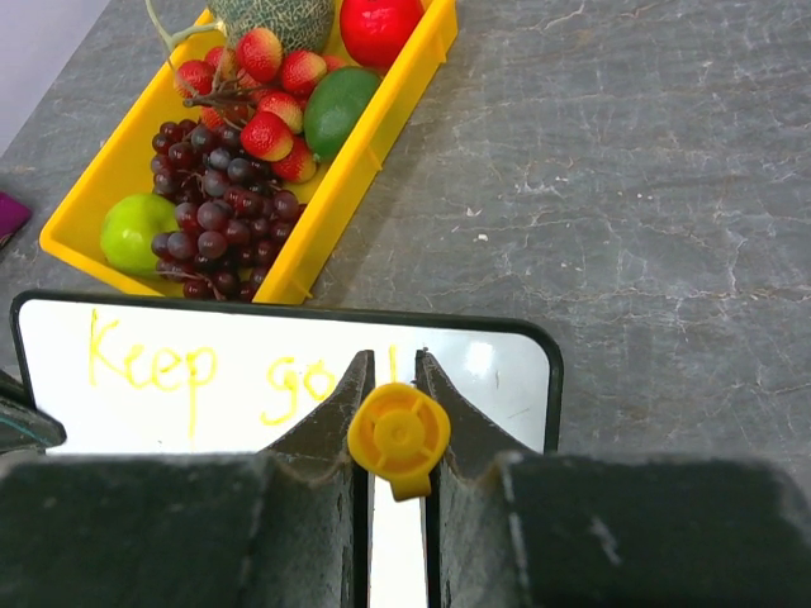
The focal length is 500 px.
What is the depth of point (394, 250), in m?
0.40
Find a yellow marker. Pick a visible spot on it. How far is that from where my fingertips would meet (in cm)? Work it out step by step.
Where the fingertips would meet: at (395, 365), depth ≈ 14.9 cm
Yellow marker: at (399, 437), depth ≈ 8.1 cm
Ahead = object depth - fingertip depth = 8.1 - 14.9 = -6.8 cm
Right of the fingertips ≈ 0.2 cm
Down from the fingertips ≈ 0.4 cm
Total distance = √(ahead² + right² + down²) = √((-6.8)² + 0.2² + 0.4²) = 6.8 cm
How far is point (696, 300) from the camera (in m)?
0.32
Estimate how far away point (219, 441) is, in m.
0.26
